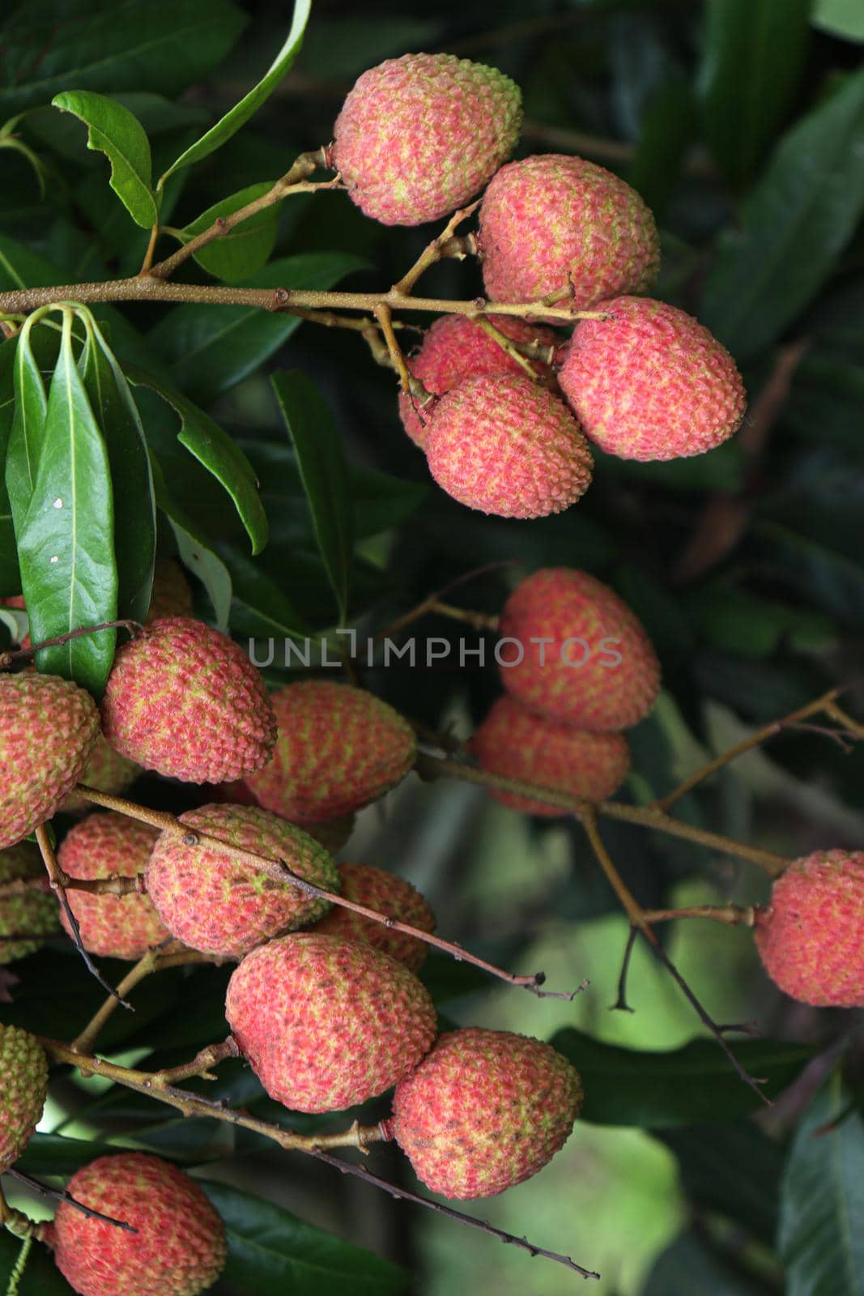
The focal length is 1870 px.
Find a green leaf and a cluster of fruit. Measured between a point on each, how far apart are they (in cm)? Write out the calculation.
Green leaf: pixel (70, 533), depth ~ 31.3 cm
Cluster of fruit: pixel (529, 257), depth ~ 32.9 cm
Difference across the image ~ 9.2 cm
Depth difference = 32.9 - 31.3 = 1.6 cm
Straight-line distance = sqrt(difference across the image**2 + depth difference**2) = sqrt(9.2**2 + 1.6**2) = 9.3 cm
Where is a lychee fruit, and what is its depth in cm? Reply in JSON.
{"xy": [326, 1021], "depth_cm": 30.9}
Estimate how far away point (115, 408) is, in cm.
32.0
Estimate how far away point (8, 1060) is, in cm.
31.4
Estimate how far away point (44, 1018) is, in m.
0.362
